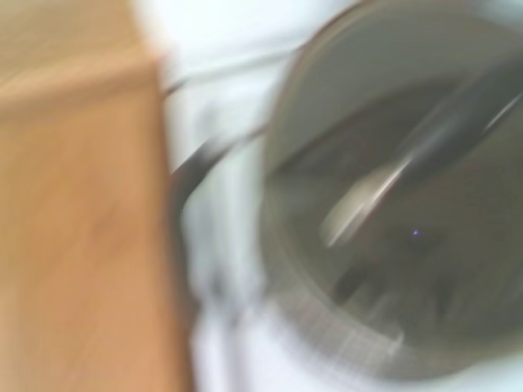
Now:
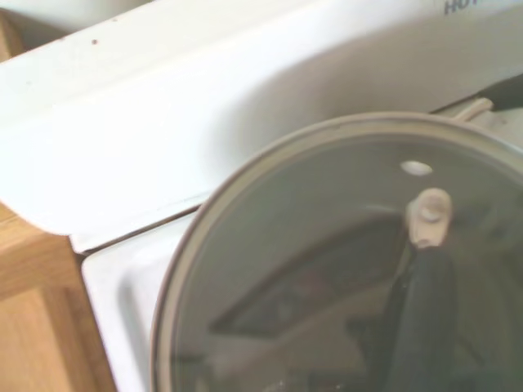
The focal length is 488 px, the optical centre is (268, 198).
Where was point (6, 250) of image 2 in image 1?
[95, 81]
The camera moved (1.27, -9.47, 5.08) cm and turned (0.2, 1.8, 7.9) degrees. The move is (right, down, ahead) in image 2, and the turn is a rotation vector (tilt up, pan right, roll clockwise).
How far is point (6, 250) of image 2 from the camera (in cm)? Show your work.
In image 1: (95, 81)
Lens distortion: small
Corrected for the turn = (95, 81) rotated by (-0.2, -1.8, -7.9) degrees = (63, 108)
Parallax in y = 108 − 250 = -142 px
Pixels from centre = 108 − 198 = -90 px
Depth = (focal length × move down − pixels from centre × move ahead) / parallax = (488 × (-9.47) − (-90) × 5.08) / (-142) = (-4621.36 − (-457.2)) / (-142) = -4164.16 / (-142) = 29.3 cm
